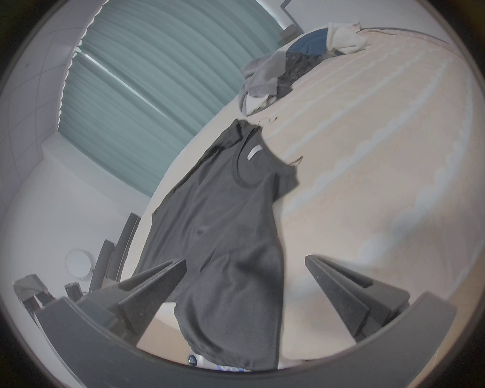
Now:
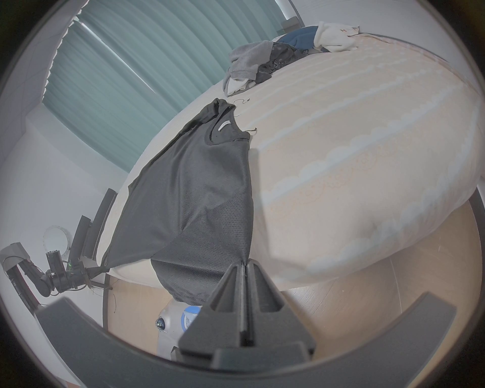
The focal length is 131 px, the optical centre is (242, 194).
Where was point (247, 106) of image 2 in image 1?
[278, 126]
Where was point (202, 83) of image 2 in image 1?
[213, 105]
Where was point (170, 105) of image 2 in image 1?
[185, 129]
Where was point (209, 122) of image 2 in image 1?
[233, 147]
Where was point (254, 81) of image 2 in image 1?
[275, 96]
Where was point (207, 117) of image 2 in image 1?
[230, 142]
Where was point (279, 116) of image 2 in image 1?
[328, 138]
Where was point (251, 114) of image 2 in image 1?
[287, 137]
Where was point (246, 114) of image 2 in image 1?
[280, 136]
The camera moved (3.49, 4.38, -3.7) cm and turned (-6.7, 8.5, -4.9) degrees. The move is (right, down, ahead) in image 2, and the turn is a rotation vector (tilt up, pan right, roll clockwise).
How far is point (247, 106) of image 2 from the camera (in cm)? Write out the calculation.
In image 1: (278, 126)
Lens distortion: too large to triangulate
Depth by eye ≈ 26.1 cm
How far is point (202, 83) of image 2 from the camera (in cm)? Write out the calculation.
In image 1: (213, 105)
Lens distortion: too large to triangulate
Depth by eye ≈ 119.4 cm
